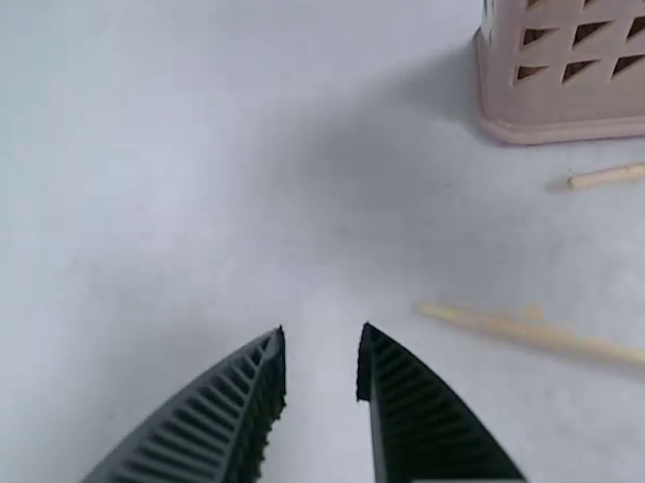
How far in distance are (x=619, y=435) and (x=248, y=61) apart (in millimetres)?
218

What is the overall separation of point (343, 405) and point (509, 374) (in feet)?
0.187

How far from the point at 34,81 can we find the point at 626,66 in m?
0.287

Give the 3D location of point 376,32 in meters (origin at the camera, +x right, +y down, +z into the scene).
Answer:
(0.025, -0.098, 0.235)

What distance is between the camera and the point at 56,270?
0.227 meters

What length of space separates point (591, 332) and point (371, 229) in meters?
0.084

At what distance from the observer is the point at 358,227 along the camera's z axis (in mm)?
200

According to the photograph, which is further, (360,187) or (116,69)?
(116,69)

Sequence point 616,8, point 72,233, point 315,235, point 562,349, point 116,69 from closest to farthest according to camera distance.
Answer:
point 616,8 < point 562,349 < point 315,235 < point 72,233 < point 116,69

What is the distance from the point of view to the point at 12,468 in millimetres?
195

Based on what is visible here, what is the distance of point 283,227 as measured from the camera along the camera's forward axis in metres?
0.208

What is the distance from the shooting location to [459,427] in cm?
9.2

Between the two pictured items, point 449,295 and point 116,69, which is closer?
point 449,295

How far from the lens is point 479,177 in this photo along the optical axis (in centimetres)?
19.6

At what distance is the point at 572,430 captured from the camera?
0.514 ft

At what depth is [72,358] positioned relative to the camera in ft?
0.681

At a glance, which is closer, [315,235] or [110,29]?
[315,235]

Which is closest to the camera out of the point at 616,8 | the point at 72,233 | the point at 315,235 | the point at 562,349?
the point at 616,8

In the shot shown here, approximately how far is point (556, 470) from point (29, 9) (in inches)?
14.39

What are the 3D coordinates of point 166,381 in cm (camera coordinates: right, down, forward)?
(-6.1, 5.5, 19.4)

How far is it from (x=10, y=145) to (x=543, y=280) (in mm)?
268

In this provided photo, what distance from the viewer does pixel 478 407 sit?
165 millimetres

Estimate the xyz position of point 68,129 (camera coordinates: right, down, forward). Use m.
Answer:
(-0.132, -0.058, 0.259)
